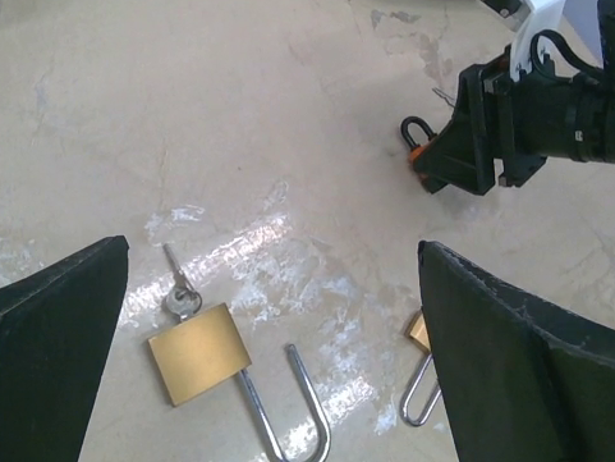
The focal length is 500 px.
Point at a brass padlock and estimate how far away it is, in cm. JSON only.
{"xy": [201, 351], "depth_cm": 31.7}
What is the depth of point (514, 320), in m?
0.086
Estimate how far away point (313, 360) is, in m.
0.362
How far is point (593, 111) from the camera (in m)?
0.316
